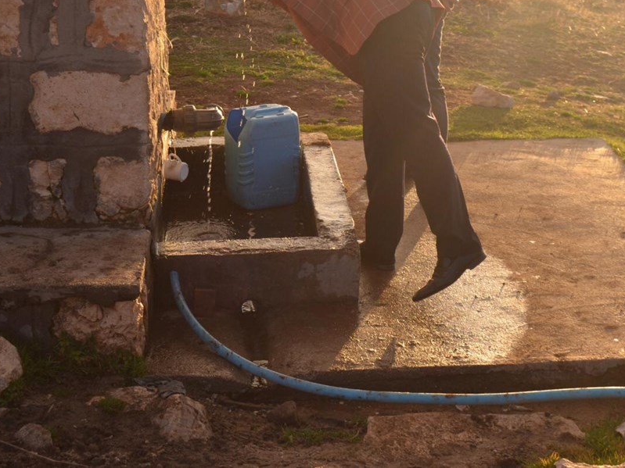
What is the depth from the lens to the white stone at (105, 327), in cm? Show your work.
Opposite edges: (52, 327), (146, 327)
Physical span across the line of sight ~ 33.2 cm
Span in the image = 146 - 52 = 94 px
Focal length ~ 920 px
Distance = focal length * physical span / span in the image = 920 * 33.2 / 94 = 324.9 cm
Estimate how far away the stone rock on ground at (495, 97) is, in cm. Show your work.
Opposite edges: (471, 94), (514, 102)
Physical span across the line of sight ~ 31.7 cm
Span in the image = sqrt((514 - 471)**2 + (102 - 94)**2) = 44 px
Distance = focal length * physical span / span in the image = 920 * 31.7 / 44 = 662.8 cm
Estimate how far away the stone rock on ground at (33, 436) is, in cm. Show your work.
Opposite edges: (14, 437), (52, 437)
Physical span across the line of sight ~ 11.4 cm
Span in the image = 52 - 14 = 38 px
Distance = focal length * physical span / span in the image = 920 * 11.4 / 38 = 276.0 cm
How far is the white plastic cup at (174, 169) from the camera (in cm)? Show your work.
Opposite edges: (175, 153), (175, 181)
Physical span across the line of sight ~ 13.4 cm
Span in the image = 181 - 153 = 28 px
Distance = focal length * physical span / span in the image = 920 * 13.4 / 28 = 440.3 cm
